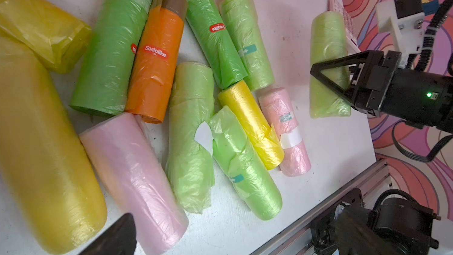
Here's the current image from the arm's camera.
Operator: Say someone nudges the orange roll at (158, 53) straight away from the middle of the picture. Would it slide left or right?
Robot: Left
Operator: Which side of the frame should the arm head for if it wants to touch the orange roll at (158, 53): right or left?
Robot: Left
